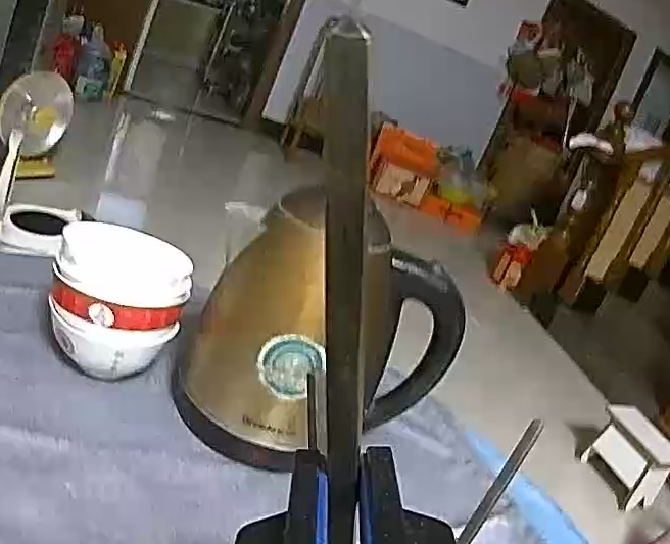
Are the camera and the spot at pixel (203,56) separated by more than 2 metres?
yes
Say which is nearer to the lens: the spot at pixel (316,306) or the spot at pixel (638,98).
the spot at pixel (316,306)
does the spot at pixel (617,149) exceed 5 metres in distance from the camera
no
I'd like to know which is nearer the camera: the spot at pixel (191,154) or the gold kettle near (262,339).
the gold kettle near (262,339)
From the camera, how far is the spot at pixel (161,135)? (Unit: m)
3.66 metres
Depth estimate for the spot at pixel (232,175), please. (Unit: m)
3.44 metres
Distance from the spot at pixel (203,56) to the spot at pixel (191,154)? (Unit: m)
1.59 metres
